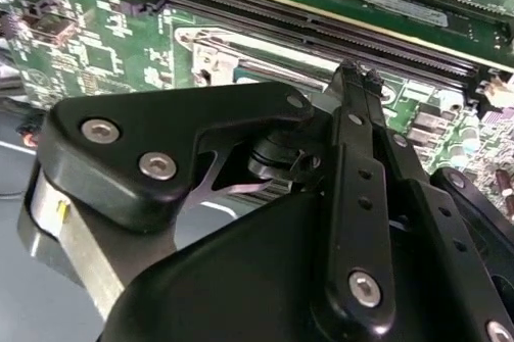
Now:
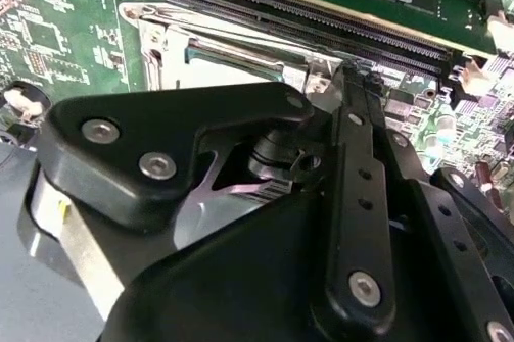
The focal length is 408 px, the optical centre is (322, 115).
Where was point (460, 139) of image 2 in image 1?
[482, 148]
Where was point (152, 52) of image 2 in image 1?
[202, 72]
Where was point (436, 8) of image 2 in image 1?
[468, 31]
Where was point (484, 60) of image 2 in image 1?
[510, 75]
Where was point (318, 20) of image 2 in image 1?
[356, 42]
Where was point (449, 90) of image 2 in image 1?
[476, 102]
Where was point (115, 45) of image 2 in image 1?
[166, 66]
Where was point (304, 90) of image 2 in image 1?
hidden
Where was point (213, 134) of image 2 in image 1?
on the gripper
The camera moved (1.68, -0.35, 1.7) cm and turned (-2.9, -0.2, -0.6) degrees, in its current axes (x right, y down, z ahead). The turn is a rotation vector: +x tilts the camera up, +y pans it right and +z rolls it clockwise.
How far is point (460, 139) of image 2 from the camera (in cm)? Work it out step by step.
Match in image 1: (482, 148)
Lens distortion: small
Corrected for the turn = (482, 148) rotated by (2.9, 0.2, 0.6) degrees = (483, 129)
Disparity in x = 483 - 460 = 23 px
Pixels from centre = 483 - 322 = 161 px
Depth = (focal length * move right - pixels from centre * move ahead) / disparity = (408 * 1.68 - 161 * 1.7) / 23 = (685.44 - 273.7) / 23 = 411.74 / 23 = 17.9 cm
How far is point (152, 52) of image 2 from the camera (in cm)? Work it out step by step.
Match in image 1: (202, 72)
Lens distortion: small
Corrected for the turn = (202, 72) rotated by (2.9, 0.2, 0.6) degrees = (203, 50)
Disparity in x = 203 - 152 = 51 px
Pixels from centre = 203 - 322 = -119 px
Depth = (focal length * move right - pixels from centre * move ahead) / disparity = (408 * 1.68 - (-119) * 1.7) / 51 = (685.44 - (-202.3)) / 51 = 887.74 / 51 = 17.4 cm
